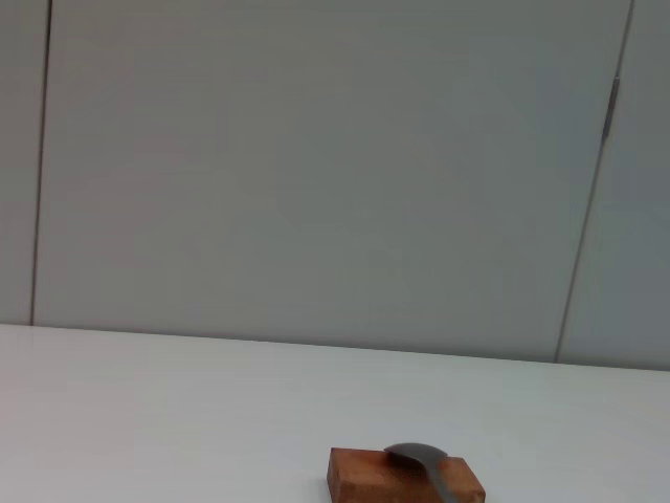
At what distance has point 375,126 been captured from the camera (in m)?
0.44

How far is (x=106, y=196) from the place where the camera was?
42.3 cm

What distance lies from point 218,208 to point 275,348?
0.351ft

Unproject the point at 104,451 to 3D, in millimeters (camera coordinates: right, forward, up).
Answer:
(-98, 283, -87)

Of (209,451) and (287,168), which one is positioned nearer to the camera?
(209,451)

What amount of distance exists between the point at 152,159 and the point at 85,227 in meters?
0.06

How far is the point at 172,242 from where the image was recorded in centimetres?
43.8

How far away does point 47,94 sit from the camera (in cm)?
40.2

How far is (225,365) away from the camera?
1.340 ft

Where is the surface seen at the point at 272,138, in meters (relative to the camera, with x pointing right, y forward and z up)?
(-0.038, 0.433, 0.078)

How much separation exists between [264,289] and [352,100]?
0.481 feet

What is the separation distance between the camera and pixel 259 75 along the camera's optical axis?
1.384 feet

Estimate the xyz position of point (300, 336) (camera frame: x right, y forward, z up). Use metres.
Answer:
(-0.020, 0.471, -0.061)

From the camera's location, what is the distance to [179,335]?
45.5cm

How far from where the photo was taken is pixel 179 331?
1.490 feet

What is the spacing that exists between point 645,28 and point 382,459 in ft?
1.24

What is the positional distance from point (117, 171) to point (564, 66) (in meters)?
0.32

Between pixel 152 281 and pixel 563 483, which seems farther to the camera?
pixel 152 281

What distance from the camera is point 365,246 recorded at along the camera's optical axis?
18.28 inches

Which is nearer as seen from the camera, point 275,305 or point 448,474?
point 448,474

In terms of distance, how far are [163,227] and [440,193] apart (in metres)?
0.20
